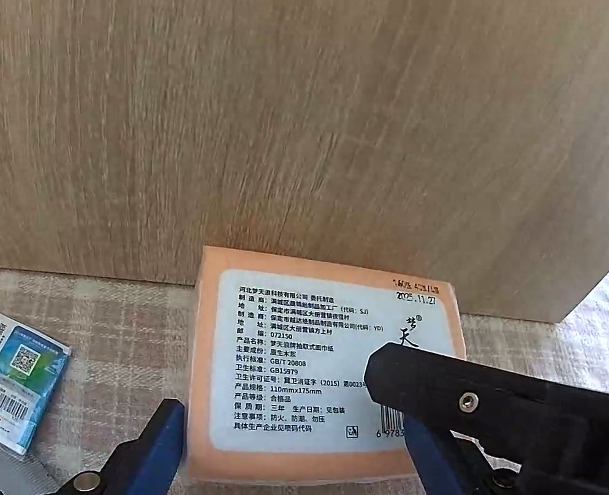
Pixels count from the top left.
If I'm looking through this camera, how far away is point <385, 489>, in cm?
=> Approximately 13.8 cm.
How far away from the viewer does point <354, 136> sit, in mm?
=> 137 mm from the camera.
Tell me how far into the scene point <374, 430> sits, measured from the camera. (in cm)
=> It's 10.8 cm away.
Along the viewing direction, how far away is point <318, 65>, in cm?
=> Roughly 11.7 cm from the viewpoint.
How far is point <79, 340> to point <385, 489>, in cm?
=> Straight line: 15.2 cm.
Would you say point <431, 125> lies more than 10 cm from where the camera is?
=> yes
